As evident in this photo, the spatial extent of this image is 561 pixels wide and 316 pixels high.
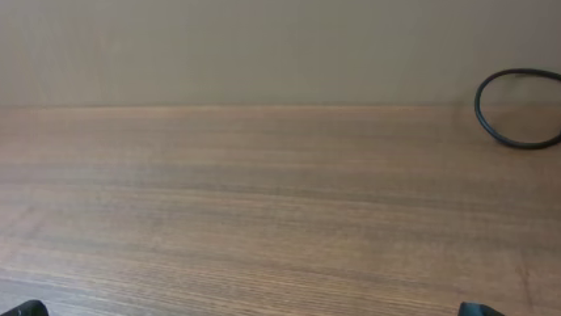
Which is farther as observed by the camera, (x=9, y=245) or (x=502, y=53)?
(x=502, y=53)

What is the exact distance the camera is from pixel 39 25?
2.210 feet

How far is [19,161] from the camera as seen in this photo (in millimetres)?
568

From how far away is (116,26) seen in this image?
642 mm

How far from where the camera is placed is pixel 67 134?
24.92 inches

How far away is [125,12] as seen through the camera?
0.63 metres

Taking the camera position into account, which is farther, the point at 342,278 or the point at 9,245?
the point at 9,245

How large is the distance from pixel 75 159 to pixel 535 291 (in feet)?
1.72

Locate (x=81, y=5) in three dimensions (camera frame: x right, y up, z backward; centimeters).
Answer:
(-30.5, 23.3, -63.8)

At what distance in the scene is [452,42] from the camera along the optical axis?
54.2 cm

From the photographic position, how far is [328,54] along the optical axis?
587 millimetres

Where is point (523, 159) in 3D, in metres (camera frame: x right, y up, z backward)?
(0.245, -0.002, -0.441)

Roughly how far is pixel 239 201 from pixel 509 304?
0.25 meters

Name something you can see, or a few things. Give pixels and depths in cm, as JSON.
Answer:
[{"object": "pale wall", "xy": [236, 12], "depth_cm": 58.7}]

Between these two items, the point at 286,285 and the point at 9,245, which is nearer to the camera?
the point at 286,285

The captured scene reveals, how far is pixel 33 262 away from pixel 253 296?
216 mm

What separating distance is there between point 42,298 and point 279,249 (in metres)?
0.20

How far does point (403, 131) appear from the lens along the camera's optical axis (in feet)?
1.71
